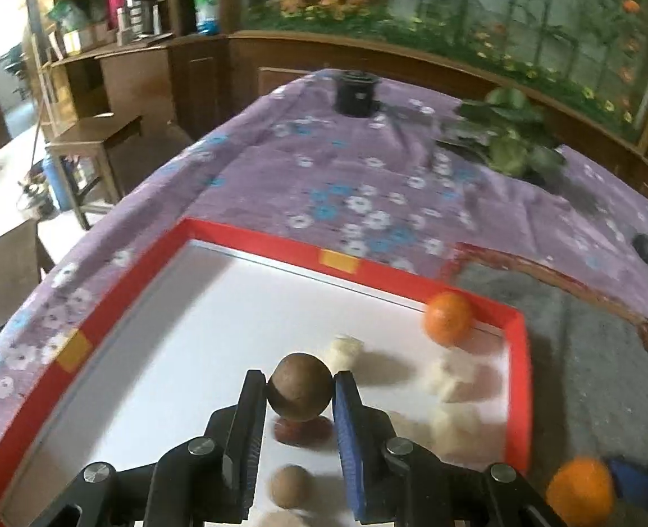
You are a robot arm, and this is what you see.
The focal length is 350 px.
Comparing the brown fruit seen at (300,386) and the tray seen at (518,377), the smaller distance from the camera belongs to the brown fruit.
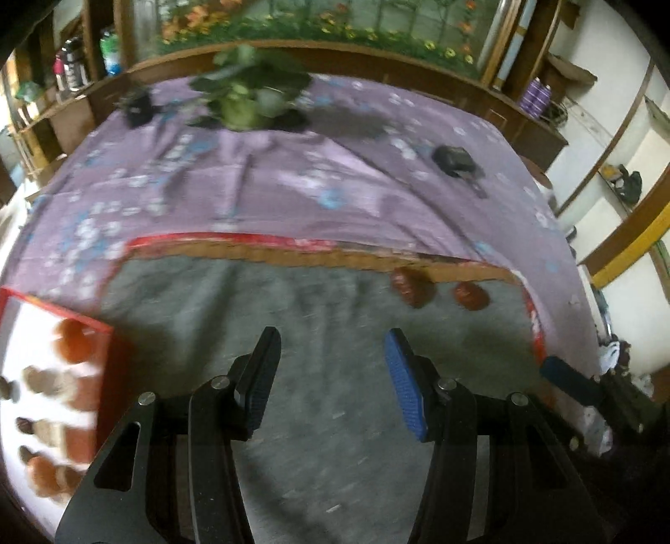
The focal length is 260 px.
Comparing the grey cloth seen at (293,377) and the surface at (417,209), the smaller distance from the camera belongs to the grey cloth seen at (293,377).
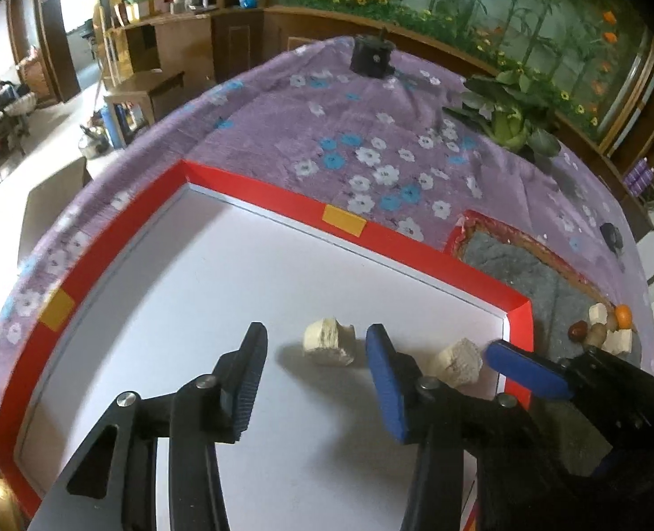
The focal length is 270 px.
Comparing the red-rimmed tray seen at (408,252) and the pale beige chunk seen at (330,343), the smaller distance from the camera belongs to the pale beige chunk.
